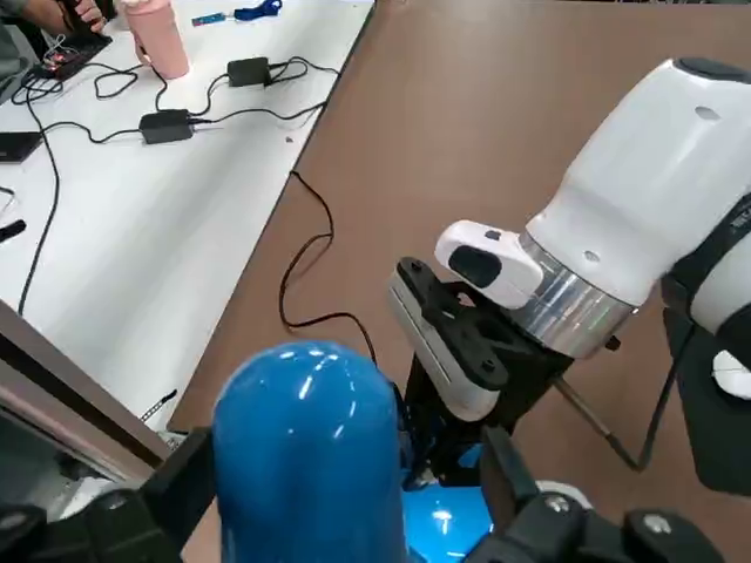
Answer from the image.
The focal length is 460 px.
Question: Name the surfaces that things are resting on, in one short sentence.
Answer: Things rest on a brown tabletop and a white tabletop next to it.

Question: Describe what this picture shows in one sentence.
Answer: A glossy blue rounded object is held between black gripper fingers in the foreground, with a white robot arm beside it and a white table with black cables and a pink cup behind.

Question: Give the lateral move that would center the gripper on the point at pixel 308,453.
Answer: 0.8 centimeters left

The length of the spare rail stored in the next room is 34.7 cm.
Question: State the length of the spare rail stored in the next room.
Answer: 34.7 cm

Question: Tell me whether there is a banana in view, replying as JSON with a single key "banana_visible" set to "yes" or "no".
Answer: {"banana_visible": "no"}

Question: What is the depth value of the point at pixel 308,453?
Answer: 10.9 centimeters

